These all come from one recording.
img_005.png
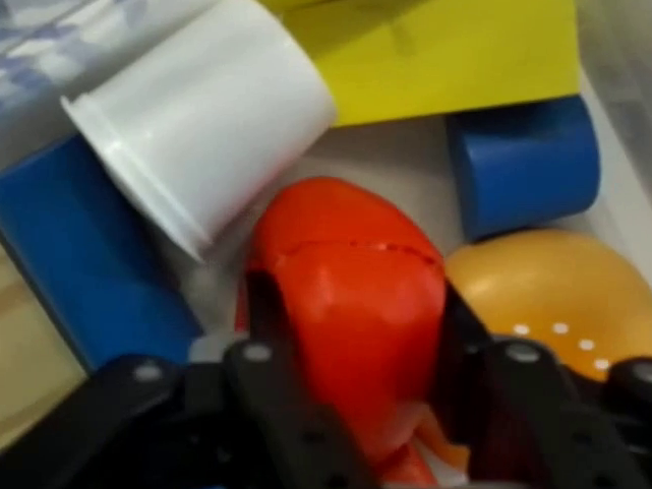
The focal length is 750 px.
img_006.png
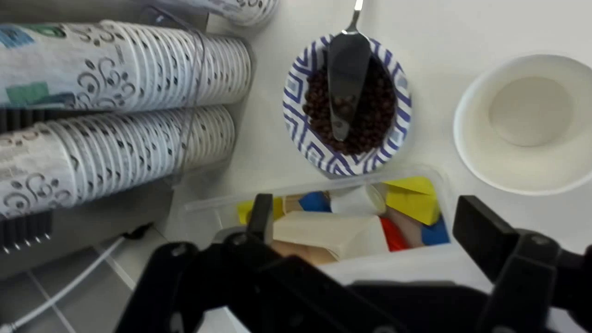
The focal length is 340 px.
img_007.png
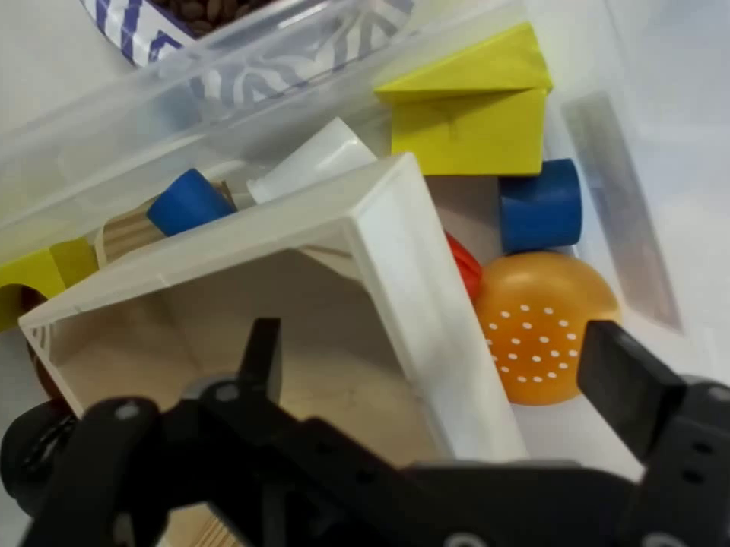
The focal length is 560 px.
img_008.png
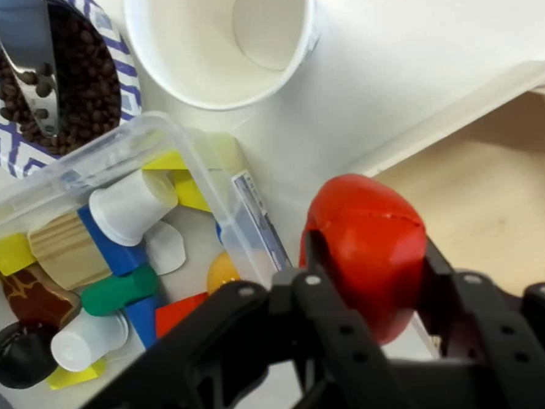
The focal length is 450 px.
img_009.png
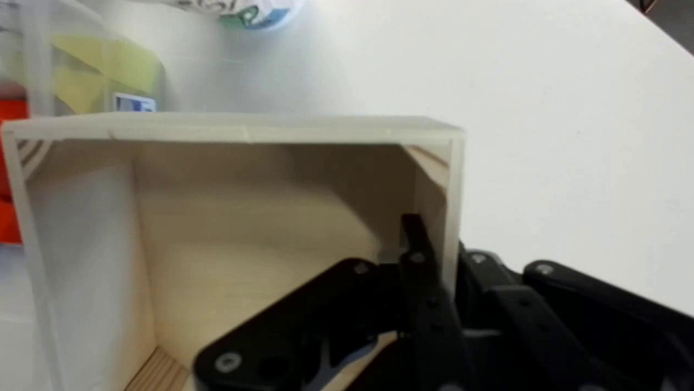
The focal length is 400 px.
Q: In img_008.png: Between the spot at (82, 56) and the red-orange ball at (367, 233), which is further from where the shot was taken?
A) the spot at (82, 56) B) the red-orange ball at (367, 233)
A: A
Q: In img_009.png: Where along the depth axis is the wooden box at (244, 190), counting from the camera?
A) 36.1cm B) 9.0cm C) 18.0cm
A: C
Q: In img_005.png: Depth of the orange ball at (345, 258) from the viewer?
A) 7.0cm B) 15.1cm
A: B
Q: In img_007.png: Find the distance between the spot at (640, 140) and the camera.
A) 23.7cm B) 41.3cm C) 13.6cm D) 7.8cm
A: A
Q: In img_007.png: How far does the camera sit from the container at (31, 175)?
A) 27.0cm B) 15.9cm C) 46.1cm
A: A
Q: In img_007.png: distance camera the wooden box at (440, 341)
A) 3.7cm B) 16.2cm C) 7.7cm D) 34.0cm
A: B
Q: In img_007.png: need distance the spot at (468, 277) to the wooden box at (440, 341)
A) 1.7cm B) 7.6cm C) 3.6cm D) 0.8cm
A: B
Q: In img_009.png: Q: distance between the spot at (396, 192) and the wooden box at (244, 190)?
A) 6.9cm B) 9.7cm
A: A
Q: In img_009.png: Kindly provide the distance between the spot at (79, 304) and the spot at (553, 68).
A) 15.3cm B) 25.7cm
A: B
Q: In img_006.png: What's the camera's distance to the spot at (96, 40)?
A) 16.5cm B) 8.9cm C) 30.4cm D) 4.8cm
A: C
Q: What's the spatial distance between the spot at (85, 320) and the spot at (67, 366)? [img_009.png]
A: 1.6cm
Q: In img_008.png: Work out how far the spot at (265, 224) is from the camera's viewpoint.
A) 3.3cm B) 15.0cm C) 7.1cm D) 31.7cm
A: D
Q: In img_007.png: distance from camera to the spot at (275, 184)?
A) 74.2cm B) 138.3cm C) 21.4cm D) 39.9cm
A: C
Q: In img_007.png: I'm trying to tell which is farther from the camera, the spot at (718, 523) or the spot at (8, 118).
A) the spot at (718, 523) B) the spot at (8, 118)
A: B
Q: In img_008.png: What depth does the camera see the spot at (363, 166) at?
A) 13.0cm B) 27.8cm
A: B
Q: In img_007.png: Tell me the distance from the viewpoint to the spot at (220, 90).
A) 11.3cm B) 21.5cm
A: B
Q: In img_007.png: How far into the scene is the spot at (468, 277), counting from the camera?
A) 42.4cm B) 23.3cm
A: B
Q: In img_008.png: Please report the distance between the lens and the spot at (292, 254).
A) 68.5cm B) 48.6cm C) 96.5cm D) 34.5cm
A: D
